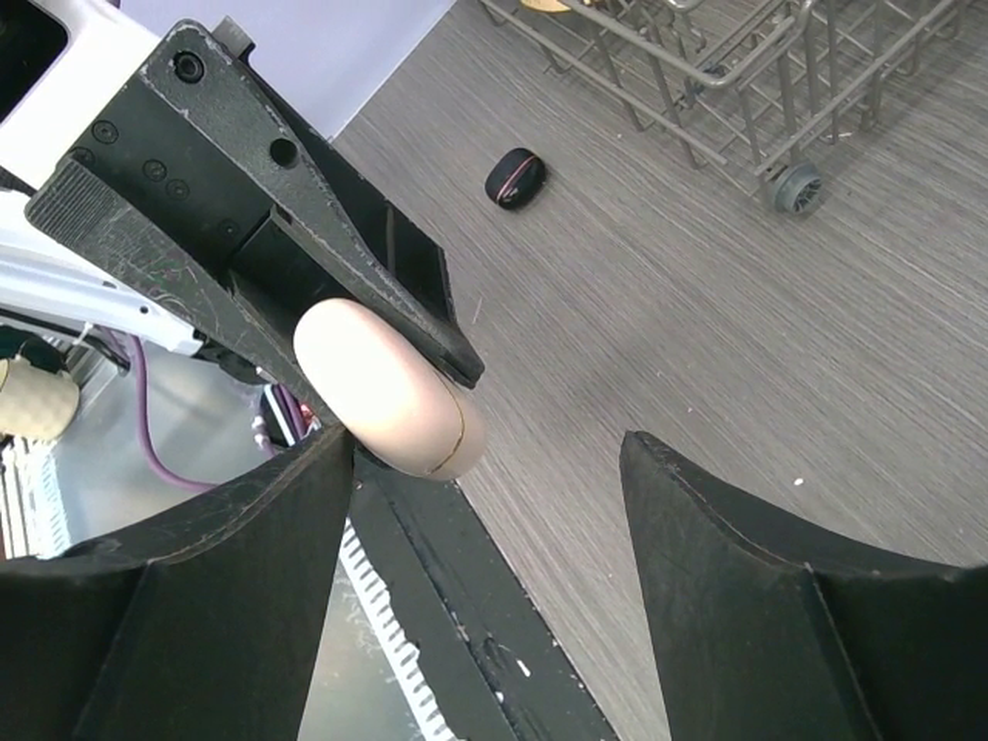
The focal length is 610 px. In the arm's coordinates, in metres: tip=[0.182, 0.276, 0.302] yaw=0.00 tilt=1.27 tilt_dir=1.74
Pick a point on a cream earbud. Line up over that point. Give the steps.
Cream earbud: pixel (386, 392)
Where the gripper would land: (485, 442)
Gap right in the picture ≈ -0.011 m
Gap up in the picture ≈ 0.007 m
Picture right, in the arm's axes = (cos(yaw), sin(yaw)) = (cos(0.00), sin(0.00)) = (1.000, 0.000)
Picture up, in the arm's axes = (-sin(yaw), cos(yaw)) = (0.000, 1.000)
Move = gap right × picture right + gap up × picture up = -0.011 × (1.000, 0.000) + 0.007 × (0.000, 1.000) = (-0.011, 0.007) m
New position = tip + move = (0.182, 0.276) + (-0.011, 0.007) = (0.171, 0.283) m
Length of the move = √((-0.011)² + 0.007²) = 0.013 m
Already lined up (within 0.02 m)? 0.013 < 0.02, so yes
